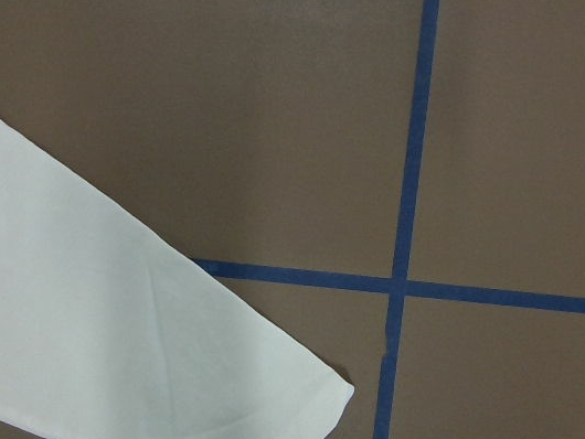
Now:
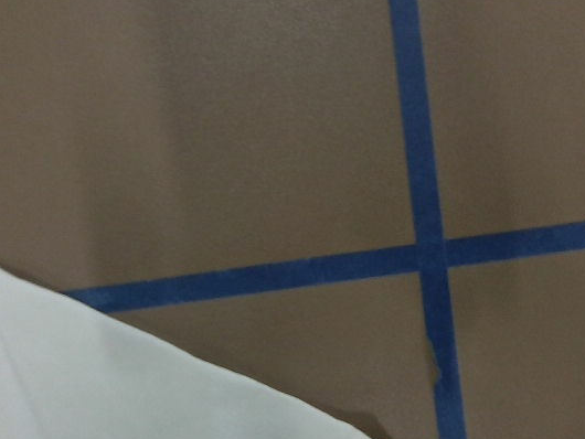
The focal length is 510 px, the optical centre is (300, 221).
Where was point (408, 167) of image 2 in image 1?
[397, 236]
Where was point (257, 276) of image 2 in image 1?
[301, 275]
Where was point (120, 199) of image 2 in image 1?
[236, 215]
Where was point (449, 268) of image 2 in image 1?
[406, 296]
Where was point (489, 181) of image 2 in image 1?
[439, 254]
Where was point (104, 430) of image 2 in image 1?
[196, 340]
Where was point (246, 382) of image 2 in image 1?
[281, 332]
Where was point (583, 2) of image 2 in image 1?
[512, 170]
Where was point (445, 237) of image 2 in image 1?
[408, 278]
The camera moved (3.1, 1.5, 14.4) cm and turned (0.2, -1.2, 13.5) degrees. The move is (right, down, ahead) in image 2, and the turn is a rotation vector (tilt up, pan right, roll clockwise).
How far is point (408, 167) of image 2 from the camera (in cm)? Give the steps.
In image 1: (397, 236)
Lens distortion: small
Without the rotation = (397, 236) rotated by (-0.2, 1.2, -13.5) degrees = (409, 213)
Shift in y = 213 − 167 = 46 px
Pixels from centre = 213 − 221 = -8 px
Depth = (focal length × move down − pixels from centre × move ahead) ÷ shift = (510 × 1.5 − (-8) × 14.4) ÷ 46 = (765 − (-115.2)) ÷ 46 = 880.2 ÷ 46 = 19.1 cm
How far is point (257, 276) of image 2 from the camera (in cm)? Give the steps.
In image 1: (301, 275)
Lens distortion: small
Without the rotation = (301, 275) rotated by (-0.2, 1.2, -13.5) degrees = (324, 274)
Shift in x = 324 − 257 = 67 px
Pixels from centre = 324 − 300 = 24 px
Depth = (focal length × move right − pixels from centre × move ahead) ÷ shift = (510 × 3.1 − 24 × 14.4) ÷ 67 = (1581 − 345.6) ÷ 67 = 1235.4 ÷ 67 = 18.4 cm
